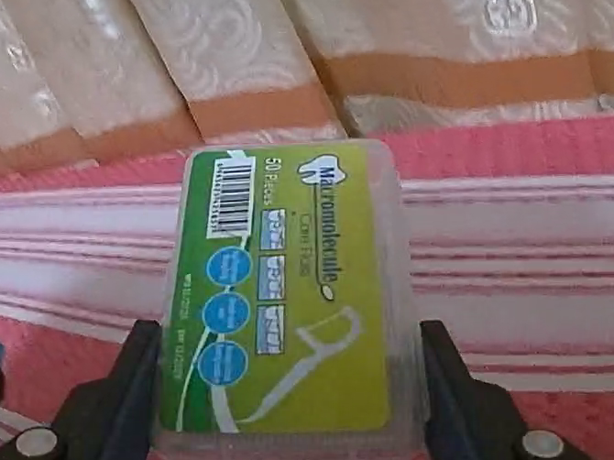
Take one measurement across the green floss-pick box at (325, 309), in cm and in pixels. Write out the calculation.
Actual span: about 5.0 cm
Opposite edges: (169, 309), (414, 309)
Apparent span = 414 - 169 = 245 px
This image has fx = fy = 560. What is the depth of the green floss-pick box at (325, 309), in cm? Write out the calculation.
Depth = focal length * actual span / apparent span = 560 * 5.0 / 245 = 11.4 cm
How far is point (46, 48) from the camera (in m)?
0.352
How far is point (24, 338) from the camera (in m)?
0.268
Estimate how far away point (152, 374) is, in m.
0.103
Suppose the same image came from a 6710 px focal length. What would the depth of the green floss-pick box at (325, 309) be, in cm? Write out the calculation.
Depth = focal length * actual span / apparent span = 6710 * 5.0 / 245 = 136.9 cm
